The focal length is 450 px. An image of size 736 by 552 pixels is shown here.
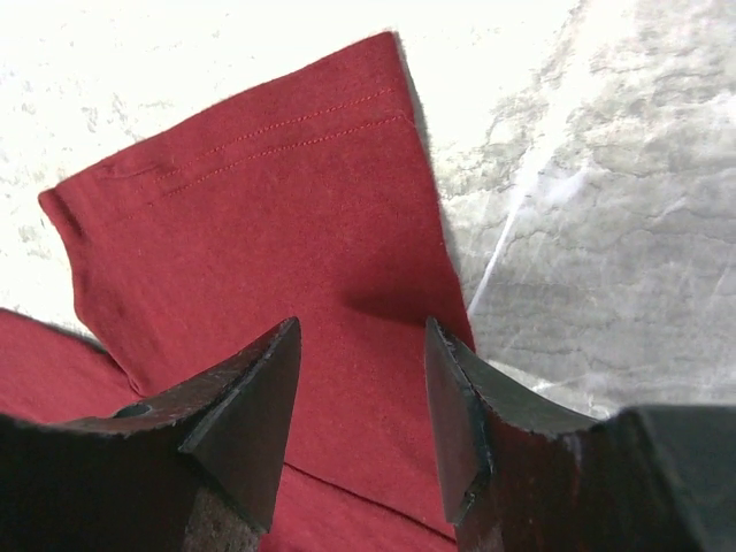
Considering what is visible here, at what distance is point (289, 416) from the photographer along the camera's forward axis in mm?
133

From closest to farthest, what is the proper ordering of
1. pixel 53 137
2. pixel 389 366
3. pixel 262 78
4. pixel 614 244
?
1. pixel 614 244
2. pixel 262 78
3. pixel 389 366
4. pixel 53 137

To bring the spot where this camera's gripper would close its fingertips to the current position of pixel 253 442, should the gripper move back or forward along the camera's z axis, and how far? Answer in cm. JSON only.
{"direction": "back", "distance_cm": 5.4}

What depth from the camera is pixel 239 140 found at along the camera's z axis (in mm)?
151

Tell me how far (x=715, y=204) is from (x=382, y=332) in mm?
101

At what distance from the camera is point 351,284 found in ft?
0.508

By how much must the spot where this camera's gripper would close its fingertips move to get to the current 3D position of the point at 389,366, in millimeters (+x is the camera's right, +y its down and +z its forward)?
(10, 15, 13)

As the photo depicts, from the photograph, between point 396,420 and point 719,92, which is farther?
point 396,420

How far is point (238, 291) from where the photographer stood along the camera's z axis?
18.0 cm

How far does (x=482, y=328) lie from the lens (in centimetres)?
14.4

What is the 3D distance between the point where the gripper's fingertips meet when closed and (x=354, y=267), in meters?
0.021

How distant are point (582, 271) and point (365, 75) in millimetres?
81

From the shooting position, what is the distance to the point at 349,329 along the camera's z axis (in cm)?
16.3

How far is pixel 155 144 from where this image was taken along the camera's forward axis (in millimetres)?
169

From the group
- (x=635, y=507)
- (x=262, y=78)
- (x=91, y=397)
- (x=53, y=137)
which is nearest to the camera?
(x=635, y=507)

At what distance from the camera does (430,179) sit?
0.429 feet

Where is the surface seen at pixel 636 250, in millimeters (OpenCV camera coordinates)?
(67, -6, 116)

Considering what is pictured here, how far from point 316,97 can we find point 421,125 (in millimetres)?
33

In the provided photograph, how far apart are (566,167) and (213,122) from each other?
0.113 m

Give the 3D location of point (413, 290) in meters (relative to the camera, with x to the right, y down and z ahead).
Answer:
(0.012, 0.005, 0.147)

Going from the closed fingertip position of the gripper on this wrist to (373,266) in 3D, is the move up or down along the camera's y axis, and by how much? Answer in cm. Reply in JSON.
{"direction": "up", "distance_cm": 2.1}

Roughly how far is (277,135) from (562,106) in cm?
8.4

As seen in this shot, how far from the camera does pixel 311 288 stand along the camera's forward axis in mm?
163

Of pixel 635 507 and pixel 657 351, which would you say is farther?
pixel 657 351

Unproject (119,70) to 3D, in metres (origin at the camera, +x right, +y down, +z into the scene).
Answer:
(-0.095, -0.075, 0.164)

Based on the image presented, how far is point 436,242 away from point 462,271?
0.012 meters

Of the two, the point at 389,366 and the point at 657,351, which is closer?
the point at 657,351
